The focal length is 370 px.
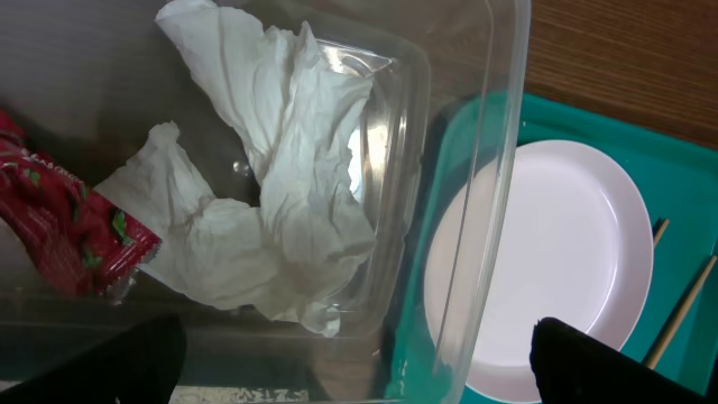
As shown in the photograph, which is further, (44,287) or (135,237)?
(44,287)

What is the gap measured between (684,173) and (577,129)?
0.120 meters

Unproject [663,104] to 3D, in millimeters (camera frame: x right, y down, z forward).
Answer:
(245, -79, 291)

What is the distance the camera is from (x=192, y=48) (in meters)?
0.171

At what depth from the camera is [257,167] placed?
0.191m

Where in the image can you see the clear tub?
[494, 168]

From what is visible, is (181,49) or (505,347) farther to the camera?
(505,347)

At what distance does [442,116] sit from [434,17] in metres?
0.062

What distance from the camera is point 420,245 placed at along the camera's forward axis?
246 millimetres

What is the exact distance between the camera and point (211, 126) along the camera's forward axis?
0.207m

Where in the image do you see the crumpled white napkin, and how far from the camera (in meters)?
[282, 213], 0.194 meters

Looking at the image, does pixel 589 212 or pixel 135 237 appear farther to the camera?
pixel 589 212

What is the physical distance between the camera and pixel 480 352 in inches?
10.30

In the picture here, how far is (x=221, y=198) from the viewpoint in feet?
0.699

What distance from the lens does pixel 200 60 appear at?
0.565ft

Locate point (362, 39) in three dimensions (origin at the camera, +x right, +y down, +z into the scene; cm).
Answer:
(0.2, -9.9, 22.0)

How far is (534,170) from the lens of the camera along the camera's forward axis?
247 mm

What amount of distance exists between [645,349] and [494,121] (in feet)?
0.836

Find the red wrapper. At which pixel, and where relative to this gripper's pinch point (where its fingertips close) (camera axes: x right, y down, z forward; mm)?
[67,229], offset (-132, -22, 69)

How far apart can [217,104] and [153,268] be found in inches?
3.45
